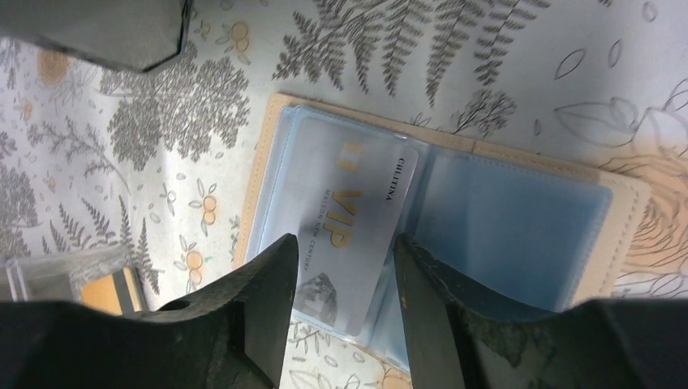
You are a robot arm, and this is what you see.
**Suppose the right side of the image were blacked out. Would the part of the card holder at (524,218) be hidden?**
yes

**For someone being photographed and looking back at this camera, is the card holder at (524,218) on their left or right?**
left

